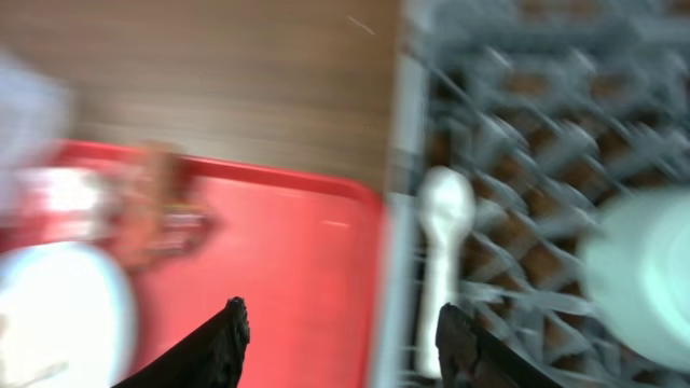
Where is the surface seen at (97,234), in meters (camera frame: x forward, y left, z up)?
(0.352, 0.248, -0.042)

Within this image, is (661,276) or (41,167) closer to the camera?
(661,276)

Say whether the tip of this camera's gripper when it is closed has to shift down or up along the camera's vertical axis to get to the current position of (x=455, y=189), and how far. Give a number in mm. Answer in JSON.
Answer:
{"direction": "up", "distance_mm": 38}

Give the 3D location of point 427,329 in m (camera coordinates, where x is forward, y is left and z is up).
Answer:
(0.279, -0.069, -0.109)

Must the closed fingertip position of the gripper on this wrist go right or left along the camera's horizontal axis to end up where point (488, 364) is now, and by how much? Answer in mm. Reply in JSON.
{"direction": "right", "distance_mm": 27}

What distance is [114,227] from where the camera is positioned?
361 mm

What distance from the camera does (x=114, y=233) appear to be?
1.187 ft

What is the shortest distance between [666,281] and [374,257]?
0.196 meters

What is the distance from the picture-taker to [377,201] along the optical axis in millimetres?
326

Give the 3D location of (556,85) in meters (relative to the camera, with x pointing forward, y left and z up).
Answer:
(0.301, -0.187, 0.093)

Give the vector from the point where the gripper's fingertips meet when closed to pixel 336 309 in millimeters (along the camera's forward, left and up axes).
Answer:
(217, 4, -69)

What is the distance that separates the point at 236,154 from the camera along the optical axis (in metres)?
0.371

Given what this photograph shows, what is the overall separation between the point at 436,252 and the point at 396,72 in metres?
0.193

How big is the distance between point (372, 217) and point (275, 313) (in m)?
0.125

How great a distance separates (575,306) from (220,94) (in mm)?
392

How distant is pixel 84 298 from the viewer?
1.155 feet

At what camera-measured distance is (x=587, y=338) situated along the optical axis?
0.260 metres

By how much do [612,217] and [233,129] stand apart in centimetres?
34.8

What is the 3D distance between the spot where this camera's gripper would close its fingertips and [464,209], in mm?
206

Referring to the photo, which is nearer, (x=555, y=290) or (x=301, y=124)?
(x=555, y=290)

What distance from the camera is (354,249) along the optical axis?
0.322 m

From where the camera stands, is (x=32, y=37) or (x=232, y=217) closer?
(x=232, y=217)

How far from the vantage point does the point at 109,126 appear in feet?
1.351

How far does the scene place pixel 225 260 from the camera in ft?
1.119

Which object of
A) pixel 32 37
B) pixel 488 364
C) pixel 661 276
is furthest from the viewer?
pixel 32 37

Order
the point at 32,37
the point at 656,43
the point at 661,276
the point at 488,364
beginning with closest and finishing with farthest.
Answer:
the point at 488,364, the point at 661,276, the point at 656,43, the point at 32,37

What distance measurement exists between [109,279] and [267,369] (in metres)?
0.185
